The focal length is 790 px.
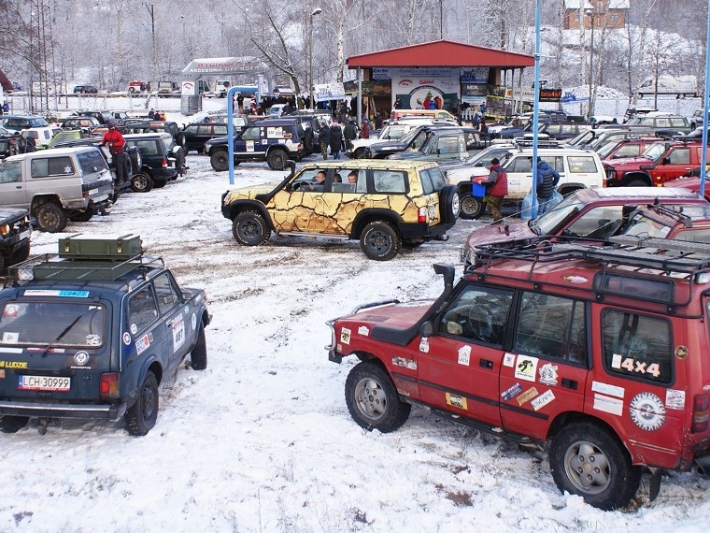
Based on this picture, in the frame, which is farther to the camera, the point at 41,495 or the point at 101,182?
the point at 101,182

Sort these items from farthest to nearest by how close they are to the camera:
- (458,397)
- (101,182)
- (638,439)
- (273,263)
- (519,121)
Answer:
1. (519,121)
2. (101,182)
3. (273,263)
4. (458,397)
5. (638,439)

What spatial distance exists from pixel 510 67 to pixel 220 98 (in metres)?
34.9

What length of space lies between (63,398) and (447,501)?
11.3 feet

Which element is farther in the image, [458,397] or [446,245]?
[446,245]

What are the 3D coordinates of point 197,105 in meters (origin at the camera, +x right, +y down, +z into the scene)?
(-12.10, -12.39, 60.39)

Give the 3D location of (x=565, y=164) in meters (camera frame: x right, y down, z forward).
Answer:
(4.77, -2.32, 17.90)

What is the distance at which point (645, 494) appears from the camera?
19.6 feet

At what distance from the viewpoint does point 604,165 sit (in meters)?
19.8

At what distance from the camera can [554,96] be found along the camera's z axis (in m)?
44.1

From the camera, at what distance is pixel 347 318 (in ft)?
25.1

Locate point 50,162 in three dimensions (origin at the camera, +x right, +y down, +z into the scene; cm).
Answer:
(-671, -230, 1731)

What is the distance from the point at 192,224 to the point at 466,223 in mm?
6284

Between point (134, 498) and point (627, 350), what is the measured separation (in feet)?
13.0

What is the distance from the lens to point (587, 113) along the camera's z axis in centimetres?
5680

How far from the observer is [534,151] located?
48.6 feet

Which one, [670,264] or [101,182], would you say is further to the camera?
[101,182]

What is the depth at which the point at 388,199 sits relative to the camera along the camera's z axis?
1402 cm

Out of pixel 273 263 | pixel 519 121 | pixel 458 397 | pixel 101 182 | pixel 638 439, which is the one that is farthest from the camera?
pixel 519 121

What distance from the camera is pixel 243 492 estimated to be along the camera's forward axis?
6330 mm

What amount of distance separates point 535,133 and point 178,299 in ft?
28.3

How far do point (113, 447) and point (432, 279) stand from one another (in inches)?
270

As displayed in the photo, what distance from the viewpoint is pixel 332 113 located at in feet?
150
